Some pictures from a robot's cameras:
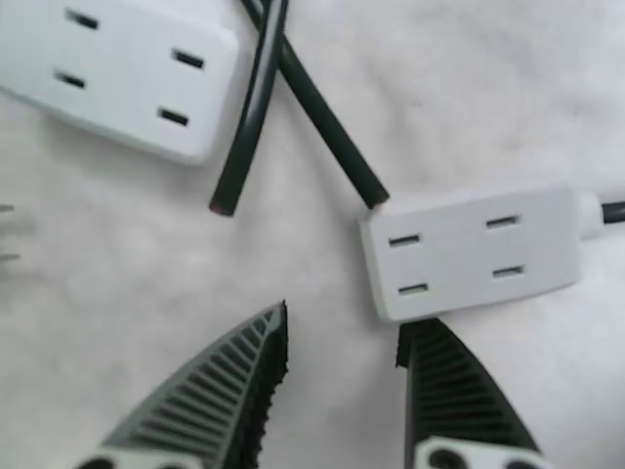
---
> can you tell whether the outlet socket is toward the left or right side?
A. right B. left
A
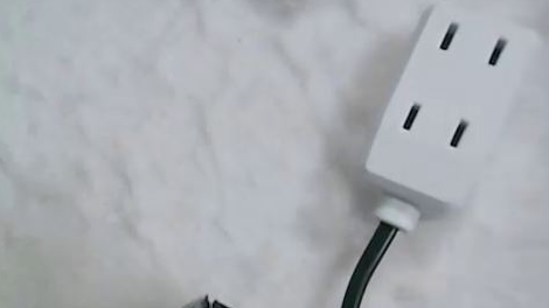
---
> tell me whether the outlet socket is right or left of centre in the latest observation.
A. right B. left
A
